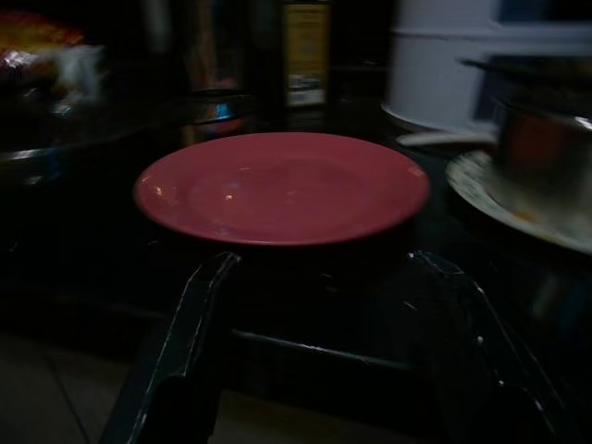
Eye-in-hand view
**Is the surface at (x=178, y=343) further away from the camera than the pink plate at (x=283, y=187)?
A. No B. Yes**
A.

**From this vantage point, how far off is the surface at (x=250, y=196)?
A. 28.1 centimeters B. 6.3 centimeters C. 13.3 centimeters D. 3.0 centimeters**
A.

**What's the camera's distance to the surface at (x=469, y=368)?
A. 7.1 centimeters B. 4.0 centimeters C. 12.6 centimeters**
A.

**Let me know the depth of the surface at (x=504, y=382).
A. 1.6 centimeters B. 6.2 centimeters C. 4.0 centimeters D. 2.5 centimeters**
B.

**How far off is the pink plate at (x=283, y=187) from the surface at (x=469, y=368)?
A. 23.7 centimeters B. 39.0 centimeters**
A.

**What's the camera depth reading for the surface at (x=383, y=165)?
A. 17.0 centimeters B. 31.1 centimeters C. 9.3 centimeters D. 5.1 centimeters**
B.

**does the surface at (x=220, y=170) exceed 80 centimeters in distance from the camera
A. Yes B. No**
B.

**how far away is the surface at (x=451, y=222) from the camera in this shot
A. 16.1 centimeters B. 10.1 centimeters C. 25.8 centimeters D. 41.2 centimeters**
C.

